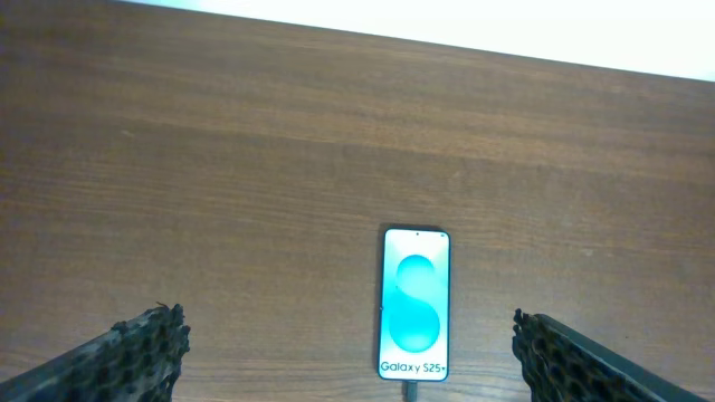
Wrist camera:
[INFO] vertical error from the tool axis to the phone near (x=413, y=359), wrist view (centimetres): 24 down
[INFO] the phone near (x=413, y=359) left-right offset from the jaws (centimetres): 6 to the right
